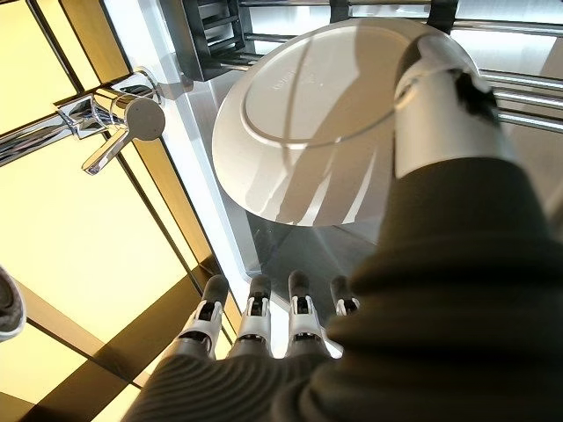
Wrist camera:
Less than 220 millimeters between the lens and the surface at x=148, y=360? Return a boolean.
false

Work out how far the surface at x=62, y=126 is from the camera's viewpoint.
about 11.6 inches

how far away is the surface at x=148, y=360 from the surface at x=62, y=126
about 18.3 inches

